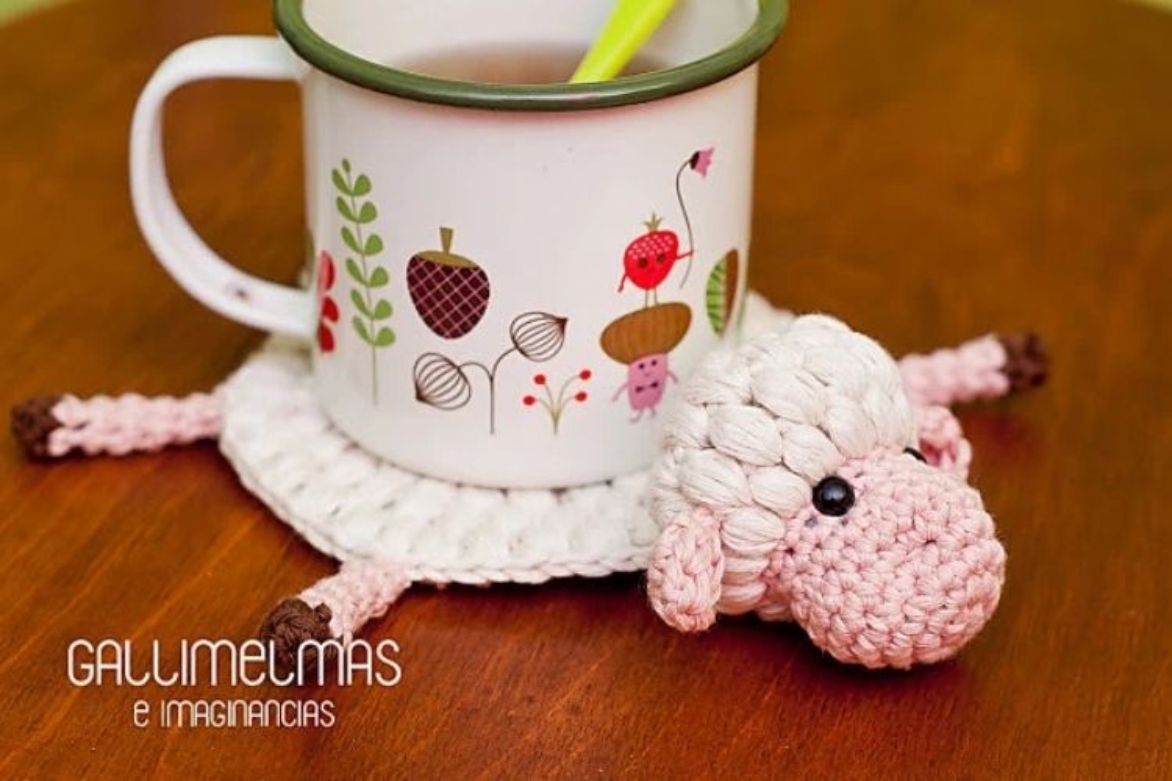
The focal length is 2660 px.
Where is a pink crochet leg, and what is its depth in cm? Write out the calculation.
Position in the image: (113, 424)
Edge pixels: (13, 428), (219, 419)
Apparent size = sqrt((219 - 13)**2 + (428 - 419)**2) = 206 px
Physical size ~ 3.8 cm
Depth = focal length * physical size / apparent size = 2660 * 3.8 / 206 = 49.1 cm
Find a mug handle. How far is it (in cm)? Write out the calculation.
Position in the image: (164, 208)
Edge pixels: (192, 42), (230, 317)
Apparent size = sqrt((230 - 192)**2 + (317 - 42)**2) = 278 px
Physical size ~ 5.1 cm
Depth = focal length * physical size / apparent size = 2660 * 5.1 / 278 = 48.8 cm
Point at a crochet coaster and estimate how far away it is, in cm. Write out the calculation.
Position in the image: (421, 505)
Edge pixels: (224, 449), (655, 538)
Apparent size = sqrt((655 - 224)**2 + (538 - 449)**2) = 440 px
Physical size ~ 7.7 cm
Depth = focal length * physical size / apparent size = 2660 * 7.7 / 440 = 46.5 cm
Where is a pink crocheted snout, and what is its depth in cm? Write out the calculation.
Position in the image: (893, 567)
Edge pixels: (761, 611), (993, 530)
Apparent size = sqrt((993 - 761)**2 + (611 - 530)**2) = 246 px
Physical size ~ 3.9 cm
Depth = focal length * physical size / apparent size = 2660 * 3.9 / 246 = 42.2 cm
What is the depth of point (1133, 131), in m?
0.614
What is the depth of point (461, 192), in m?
0.443
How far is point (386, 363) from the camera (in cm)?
46.7
